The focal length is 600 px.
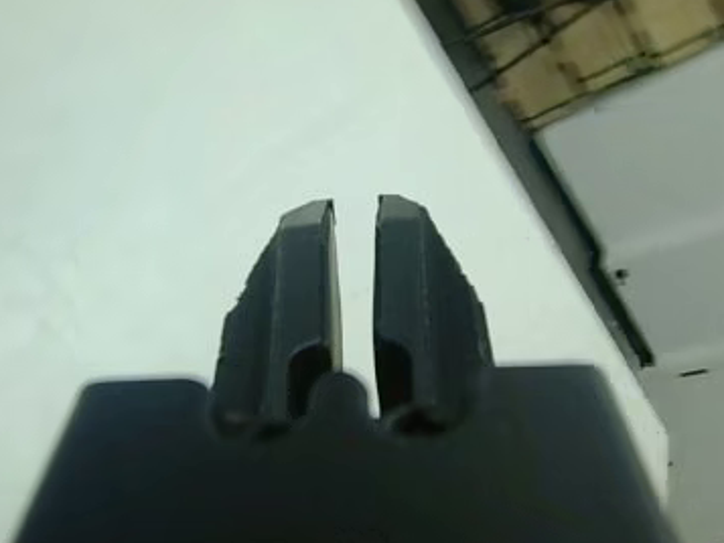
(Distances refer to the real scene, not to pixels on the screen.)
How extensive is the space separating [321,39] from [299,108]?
2.72 inches

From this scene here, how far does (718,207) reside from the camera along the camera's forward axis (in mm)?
2360

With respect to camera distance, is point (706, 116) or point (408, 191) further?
point (706, 116)

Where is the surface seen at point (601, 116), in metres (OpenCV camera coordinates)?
(0.973, -0.632, 2.426)

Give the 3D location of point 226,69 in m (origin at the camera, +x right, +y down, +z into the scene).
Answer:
(-0.070, -0.104, 0.304)

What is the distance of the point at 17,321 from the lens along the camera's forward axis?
0.196 meters

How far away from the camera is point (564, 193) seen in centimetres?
264.4

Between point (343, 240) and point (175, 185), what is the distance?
4.17 inches

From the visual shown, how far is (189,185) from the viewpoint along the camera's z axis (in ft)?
0.868

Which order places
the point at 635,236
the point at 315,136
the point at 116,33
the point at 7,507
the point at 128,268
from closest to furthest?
1. the point at 7,507
2. the point at 128,268
3. the point at 116,33
4. the point at 315,136
5. the point at 635,236

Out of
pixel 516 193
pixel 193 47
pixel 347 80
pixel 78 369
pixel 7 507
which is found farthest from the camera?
pixel 516 193

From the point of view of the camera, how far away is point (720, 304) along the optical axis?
8.186 feet

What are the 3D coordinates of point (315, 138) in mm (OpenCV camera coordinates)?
(-27, -77, 343)

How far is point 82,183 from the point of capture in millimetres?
227

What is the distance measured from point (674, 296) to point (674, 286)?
46mm

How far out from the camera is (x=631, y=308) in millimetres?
2690

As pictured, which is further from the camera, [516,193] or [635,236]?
[635,236]

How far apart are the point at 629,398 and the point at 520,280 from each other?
20.3cm

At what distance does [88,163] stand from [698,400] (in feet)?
8.987

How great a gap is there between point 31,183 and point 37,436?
0.287ft

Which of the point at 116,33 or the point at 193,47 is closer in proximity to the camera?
the point at 116,33

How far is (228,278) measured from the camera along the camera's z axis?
0.874ft

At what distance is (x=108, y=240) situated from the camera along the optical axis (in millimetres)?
228
